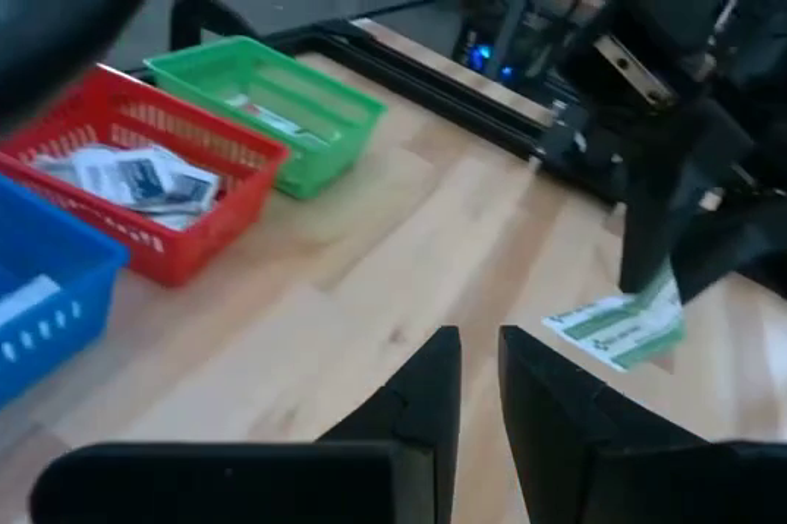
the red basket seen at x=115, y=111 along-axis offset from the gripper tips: 9.9 inches
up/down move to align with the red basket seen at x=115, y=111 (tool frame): 1.8 inches up
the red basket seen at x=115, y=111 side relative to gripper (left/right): Left
